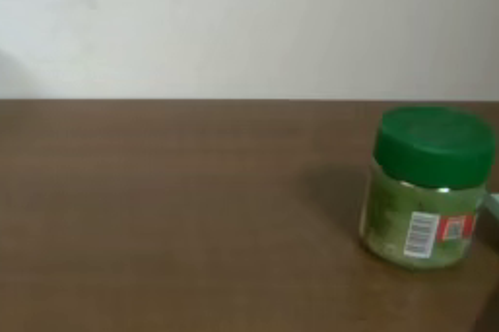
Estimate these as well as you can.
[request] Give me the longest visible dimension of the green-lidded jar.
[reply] About 9.9 cm, I think.
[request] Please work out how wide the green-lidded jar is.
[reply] I'd put it at 6.3 cm.
